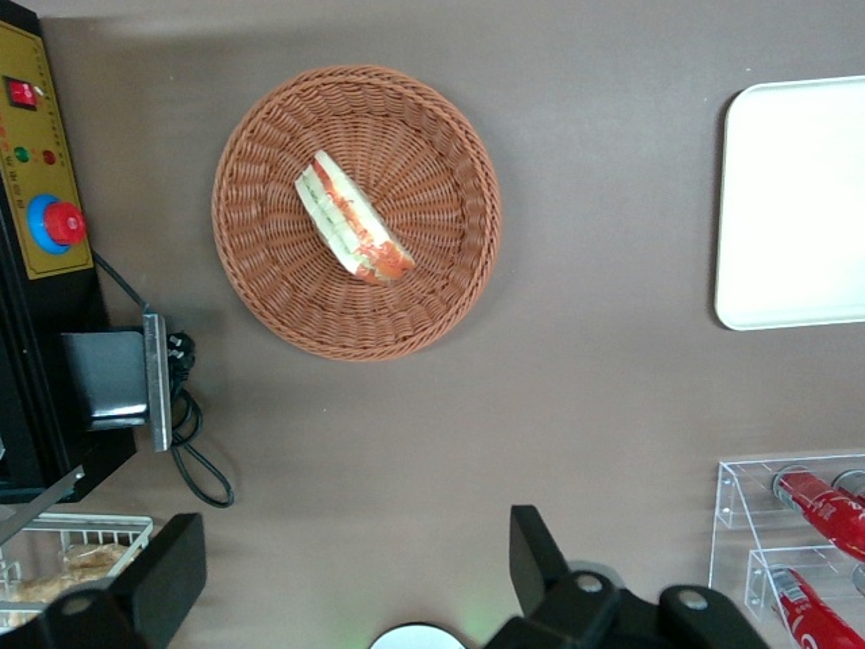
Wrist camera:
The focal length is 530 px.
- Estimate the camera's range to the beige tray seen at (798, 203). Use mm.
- 574 millimeters
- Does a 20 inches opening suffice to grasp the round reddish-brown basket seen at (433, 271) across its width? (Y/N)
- Y
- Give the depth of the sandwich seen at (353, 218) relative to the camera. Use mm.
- 491 millimeters
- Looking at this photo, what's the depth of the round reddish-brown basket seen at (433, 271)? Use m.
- 0.581 meters
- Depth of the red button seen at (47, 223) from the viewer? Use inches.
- 19.6 inches
